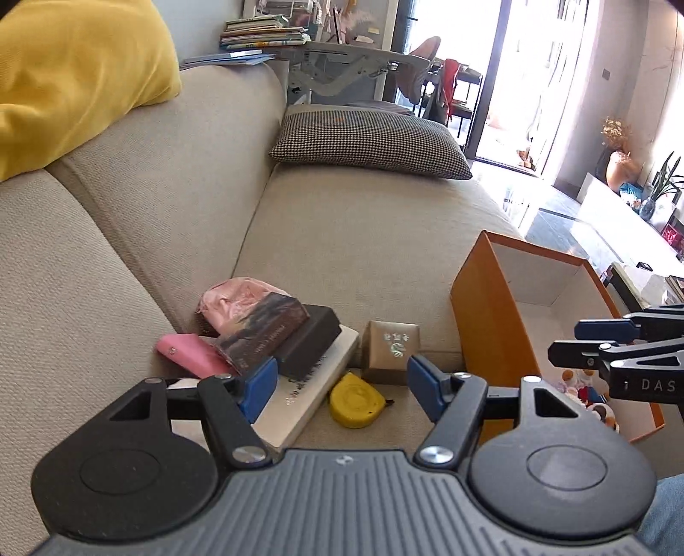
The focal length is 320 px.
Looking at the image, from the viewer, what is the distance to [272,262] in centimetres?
49.6

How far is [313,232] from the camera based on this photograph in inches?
21.71

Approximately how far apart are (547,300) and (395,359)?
0.332 meters

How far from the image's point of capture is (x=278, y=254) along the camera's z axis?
511 mm

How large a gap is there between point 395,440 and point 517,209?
2.044 meters

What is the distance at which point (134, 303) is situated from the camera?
0.263 metres

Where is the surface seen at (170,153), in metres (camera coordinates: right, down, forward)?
(-0.229, -0.176, 0.348)

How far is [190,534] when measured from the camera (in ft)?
0.119

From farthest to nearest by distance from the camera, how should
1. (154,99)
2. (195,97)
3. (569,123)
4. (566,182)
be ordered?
(566,182)
(569,123)
(195,97)
(154,99)

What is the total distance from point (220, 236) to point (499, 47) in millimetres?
2652

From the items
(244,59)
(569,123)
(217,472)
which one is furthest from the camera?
(569,123)

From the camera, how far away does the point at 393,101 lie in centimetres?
216.3

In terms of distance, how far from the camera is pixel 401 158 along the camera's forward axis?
0.744 metres

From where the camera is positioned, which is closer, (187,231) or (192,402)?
(192,402)

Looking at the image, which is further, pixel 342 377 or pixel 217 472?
pixel 342 377

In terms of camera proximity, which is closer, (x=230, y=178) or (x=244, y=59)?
(x=230, y=178)

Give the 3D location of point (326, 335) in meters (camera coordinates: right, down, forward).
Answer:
(-0.018, 0.046, 0.314)

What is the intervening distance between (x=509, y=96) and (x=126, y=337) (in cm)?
402.3

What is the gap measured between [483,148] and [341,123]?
2.480 m

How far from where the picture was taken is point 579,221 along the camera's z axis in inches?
77.31

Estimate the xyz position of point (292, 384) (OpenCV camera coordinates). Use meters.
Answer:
(-0.052, 0.096, 0.306)

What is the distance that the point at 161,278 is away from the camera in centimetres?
31.9

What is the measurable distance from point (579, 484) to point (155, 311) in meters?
0.357
